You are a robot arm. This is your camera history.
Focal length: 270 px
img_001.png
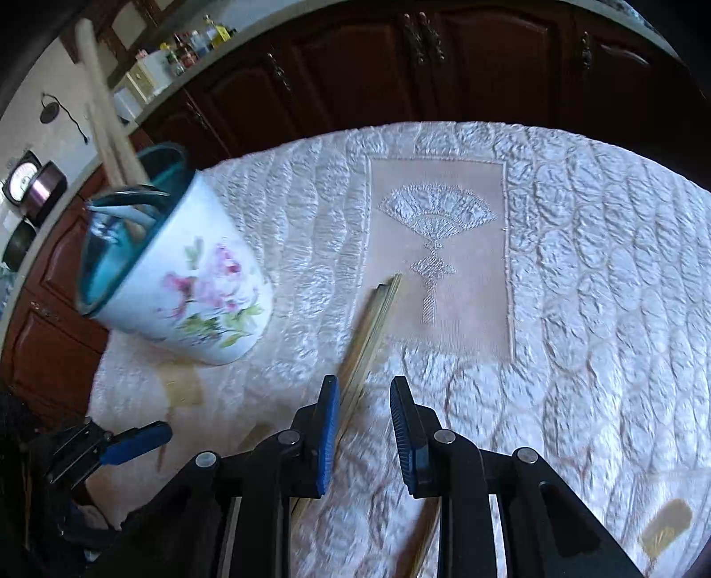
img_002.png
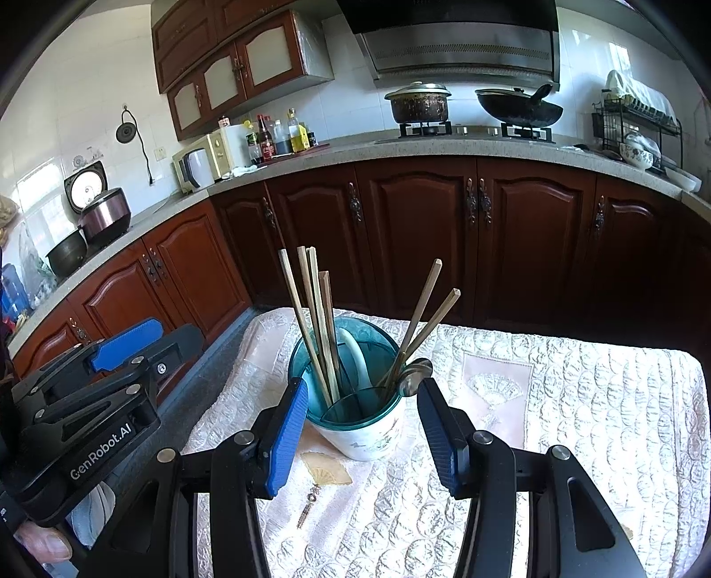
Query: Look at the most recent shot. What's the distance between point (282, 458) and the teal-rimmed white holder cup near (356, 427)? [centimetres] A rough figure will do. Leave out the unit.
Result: 16
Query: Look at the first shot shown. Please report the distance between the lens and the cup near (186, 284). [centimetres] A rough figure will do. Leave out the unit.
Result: 14
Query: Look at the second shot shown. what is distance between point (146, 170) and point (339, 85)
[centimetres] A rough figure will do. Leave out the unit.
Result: 125
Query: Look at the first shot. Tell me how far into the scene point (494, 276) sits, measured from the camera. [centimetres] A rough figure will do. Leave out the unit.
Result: 16
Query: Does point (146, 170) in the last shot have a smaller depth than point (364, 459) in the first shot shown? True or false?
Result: false
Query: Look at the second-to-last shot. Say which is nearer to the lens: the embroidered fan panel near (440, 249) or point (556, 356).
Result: point (556, 356)
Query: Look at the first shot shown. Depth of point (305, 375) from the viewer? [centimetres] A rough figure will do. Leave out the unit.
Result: 17
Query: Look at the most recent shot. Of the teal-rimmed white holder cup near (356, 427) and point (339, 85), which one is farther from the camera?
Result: point (339, 85)
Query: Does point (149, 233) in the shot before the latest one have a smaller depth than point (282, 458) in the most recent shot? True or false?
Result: false
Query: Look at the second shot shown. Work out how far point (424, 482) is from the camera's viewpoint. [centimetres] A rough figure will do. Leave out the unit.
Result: 27
